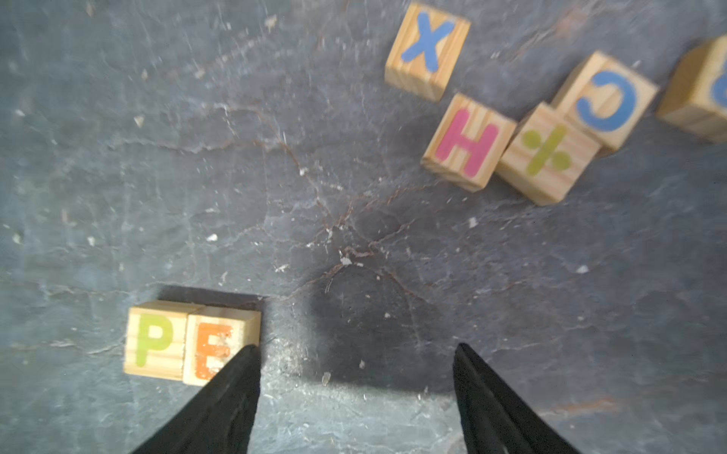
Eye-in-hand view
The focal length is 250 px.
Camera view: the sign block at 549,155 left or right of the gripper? Right.
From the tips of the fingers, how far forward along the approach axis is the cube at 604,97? ~6 cm.
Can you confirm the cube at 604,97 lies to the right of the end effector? Yes.
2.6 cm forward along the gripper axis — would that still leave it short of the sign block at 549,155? Yes.
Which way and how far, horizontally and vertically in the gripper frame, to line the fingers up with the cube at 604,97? Right by 11 cm, up by 8 cm.
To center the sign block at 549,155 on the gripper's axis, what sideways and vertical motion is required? Right by 8 cm, up by 6 cm.
